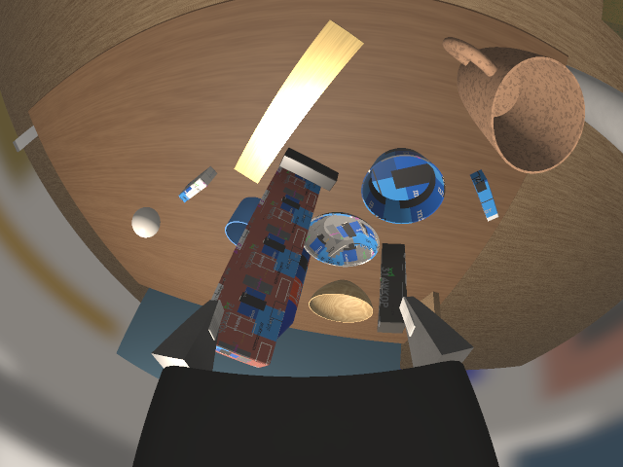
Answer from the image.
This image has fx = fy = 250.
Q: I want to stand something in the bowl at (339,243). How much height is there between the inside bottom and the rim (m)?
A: approx. 0.028 m
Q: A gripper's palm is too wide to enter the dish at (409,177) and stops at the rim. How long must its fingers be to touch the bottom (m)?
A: approx. 0.029 m
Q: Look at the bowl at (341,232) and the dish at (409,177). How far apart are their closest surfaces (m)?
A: approx. 0.018 m
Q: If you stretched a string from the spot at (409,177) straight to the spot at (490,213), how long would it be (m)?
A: approx. 0.110 m
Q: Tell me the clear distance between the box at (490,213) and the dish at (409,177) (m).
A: approx. 0.039 m
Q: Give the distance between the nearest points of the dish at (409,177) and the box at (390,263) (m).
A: approx. 0.071 m
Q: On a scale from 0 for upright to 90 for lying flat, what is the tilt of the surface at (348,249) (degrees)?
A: approx. 44 degrees
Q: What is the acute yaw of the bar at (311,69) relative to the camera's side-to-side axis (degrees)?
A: approx. 56 degrees
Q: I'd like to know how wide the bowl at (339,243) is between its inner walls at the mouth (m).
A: approx. 0.097 m
